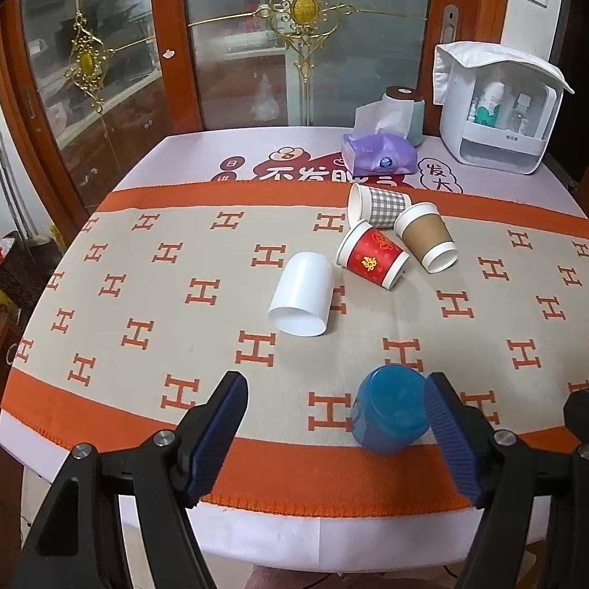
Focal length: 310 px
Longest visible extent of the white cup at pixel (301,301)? 10.7cm
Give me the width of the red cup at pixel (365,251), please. 8.7cm
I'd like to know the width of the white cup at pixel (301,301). 6.7cm
